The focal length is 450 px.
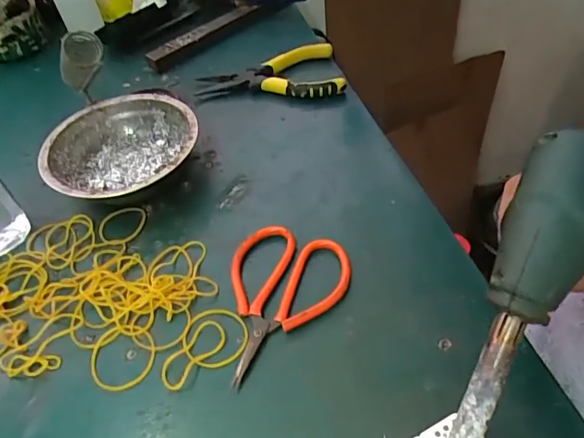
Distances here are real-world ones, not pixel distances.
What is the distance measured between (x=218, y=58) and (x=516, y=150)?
859 millimetres

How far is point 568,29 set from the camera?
0.837m

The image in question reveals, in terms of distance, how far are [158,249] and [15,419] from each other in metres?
0.139

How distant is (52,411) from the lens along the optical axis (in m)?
0.273

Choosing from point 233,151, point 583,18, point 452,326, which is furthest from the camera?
point 583,18

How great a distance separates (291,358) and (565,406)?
0.156m

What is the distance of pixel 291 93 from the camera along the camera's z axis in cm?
44.8

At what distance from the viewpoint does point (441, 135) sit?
3.001ft

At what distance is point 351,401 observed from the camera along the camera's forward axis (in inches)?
10.37

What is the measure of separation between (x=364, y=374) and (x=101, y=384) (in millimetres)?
163

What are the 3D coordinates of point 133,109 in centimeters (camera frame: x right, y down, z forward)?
(-14.6, -10.1, 41.5)

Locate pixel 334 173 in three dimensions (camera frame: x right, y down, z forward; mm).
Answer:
(35, -38, 378)

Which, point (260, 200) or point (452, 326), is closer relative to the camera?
point (452, 326)

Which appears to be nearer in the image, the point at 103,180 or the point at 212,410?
the point at 212,410

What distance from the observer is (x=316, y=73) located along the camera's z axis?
48.1 cm

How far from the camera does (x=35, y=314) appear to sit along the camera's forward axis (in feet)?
1.025

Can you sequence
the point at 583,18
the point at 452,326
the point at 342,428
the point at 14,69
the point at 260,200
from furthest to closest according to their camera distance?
the point at 583,18
the point at 14,69
the point at 260,200
the point at 452,326
the point at 342,428

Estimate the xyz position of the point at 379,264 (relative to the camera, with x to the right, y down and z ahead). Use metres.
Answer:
(0.062, 0.033, 0.320)

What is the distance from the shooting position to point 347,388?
0.882ft

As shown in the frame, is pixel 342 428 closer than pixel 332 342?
Yes

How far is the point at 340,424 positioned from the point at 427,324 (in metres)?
0.084

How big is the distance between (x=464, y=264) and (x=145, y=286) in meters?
0.224

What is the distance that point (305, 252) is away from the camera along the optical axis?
328 millimetres
